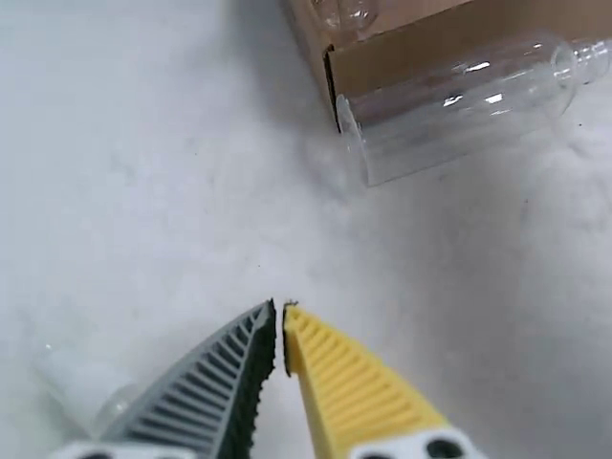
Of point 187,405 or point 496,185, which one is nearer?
point 187,405

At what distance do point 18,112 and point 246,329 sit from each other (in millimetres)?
243

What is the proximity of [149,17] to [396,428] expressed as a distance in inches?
11.79

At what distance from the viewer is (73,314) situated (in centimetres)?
19.7

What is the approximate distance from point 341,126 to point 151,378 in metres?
0.144

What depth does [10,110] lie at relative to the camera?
0.269 metres

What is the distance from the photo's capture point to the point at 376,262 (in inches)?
7.29

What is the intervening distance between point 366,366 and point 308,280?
87 millimetres

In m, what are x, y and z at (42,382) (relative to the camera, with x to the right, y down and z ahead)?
(-0.113, 0.065, 0.184)

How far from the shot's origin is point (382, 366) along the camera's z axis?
10.1cm

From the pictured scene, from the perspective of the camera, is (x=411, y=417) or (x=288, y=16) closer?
(x=411, y=417)

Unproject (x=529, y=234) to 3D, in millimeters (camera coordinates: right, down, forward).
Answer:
(92, 1, 180)

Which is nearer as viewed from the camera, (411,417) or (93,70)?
(411,417)

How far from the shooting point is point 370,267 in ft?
0.606

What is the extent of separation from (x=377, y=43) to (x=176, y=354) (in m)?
0.152

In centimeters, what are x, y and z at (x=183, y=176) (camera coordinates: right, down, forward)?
(-6.4, -2.8, 22.3)

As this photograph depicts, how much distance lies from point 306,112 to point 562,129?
12.3cm

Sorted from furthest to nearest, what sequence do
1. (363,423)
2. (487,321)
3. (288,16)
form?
(288,16), (487,321), (363,423)

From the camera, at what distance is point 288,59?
0.817ft

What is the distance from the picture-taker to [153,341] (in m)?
0.185

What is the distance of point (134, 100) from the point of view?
0.255m

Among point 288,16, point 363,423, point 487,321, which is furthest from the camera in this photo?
point 288,16

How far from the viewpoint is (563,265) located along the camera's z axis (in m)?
0.172
